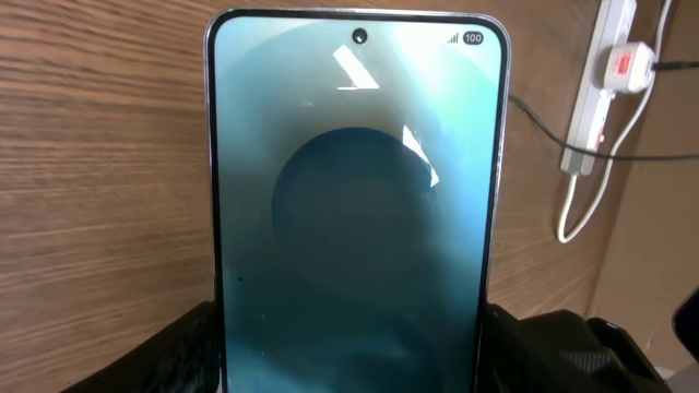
Which is nearer to us in this shot, the point at (32, 270) or the point at (341, 247)?
The point at (341, 247).
What distance is there between the phone at pixel (355, 207) and the point at (473, 215)?
0.028 metres.
Say which is nearer to the lens: the point at (516, 188) or the point at (397, 21).
The point at (397, 21).
i need the depth for the phone at pixel (355, 207)
0.082 metres.
The point at (150, 47) closer than the point at (422, 248)? Answer yes or no.
No.
Estimate depth: the point at (473, 215).
0.083 metres.
